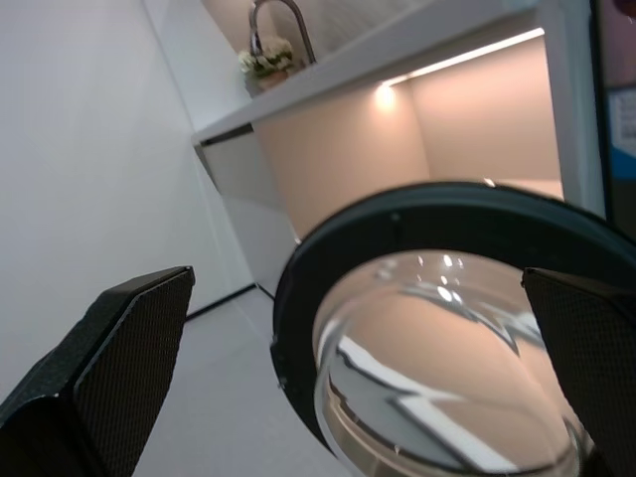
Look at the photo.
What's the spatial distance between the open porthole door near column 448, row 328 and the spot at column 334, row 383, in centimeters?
12.7 cm

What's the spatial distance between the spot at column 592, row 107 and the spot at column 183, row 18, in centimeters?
160.2 cm

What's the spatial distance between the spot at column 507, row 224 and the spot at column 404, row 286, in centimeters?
10.0 cm

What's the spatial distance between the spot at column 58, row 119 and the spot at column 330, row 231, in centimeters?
149.9 cm

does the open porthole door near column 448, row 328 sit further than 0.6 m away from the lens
no

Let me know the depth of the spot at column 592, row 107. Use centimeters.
32.4 cm

